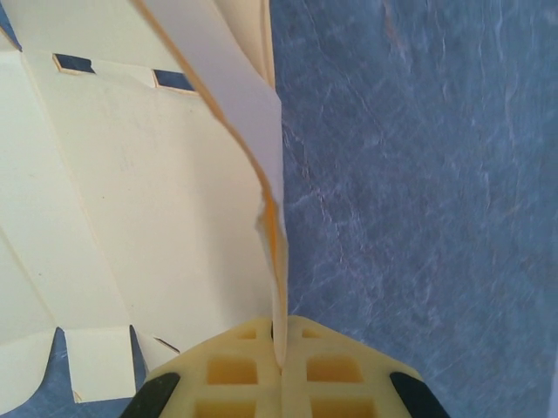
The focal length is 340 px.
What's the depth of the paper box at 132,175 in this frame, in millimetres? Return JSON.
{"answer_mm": 180}
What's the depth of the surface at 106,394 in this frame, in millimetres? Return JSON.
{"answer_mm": 210}
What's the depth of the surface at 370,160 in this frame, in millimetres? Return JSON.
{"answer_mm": 246}
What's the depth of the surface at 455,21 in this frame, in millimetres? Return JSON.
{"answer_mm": 244}
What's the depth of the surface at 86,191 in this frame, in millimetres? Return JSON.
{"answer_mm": 175}
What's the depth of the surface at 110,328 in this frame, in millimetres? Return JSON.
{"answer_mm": 199}
